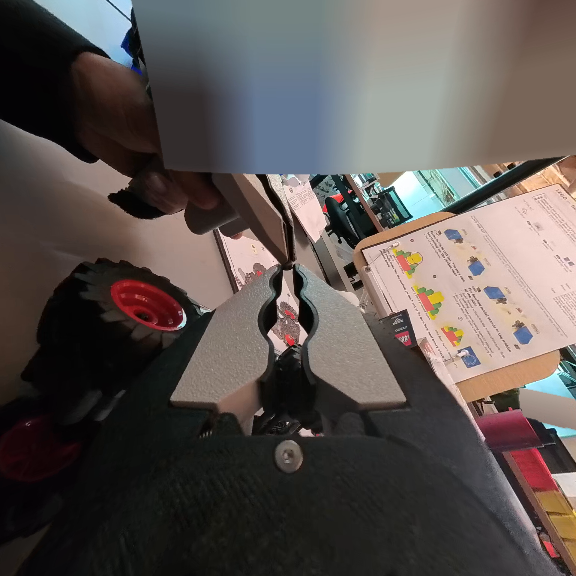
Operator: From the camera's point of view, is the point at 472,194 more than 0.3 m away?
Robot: yes
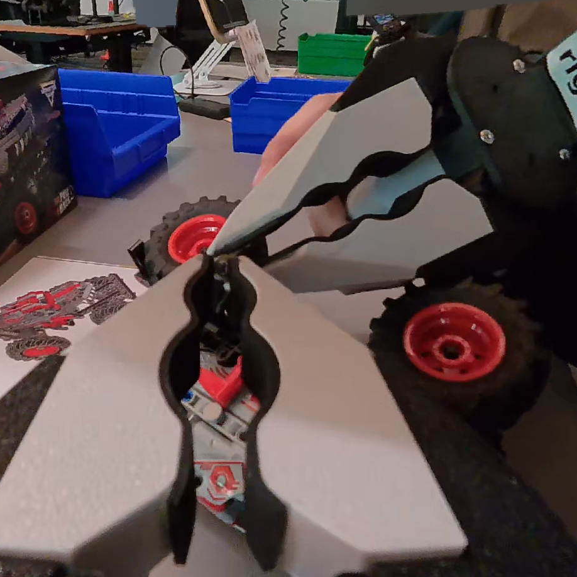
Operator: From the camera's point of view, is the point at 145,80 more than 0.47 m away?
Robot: yes
